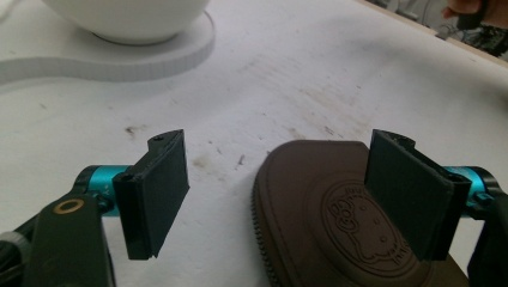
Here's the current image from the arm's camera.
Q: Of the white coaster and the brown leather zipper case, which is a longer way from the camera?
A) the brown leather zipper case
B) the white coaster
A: B)
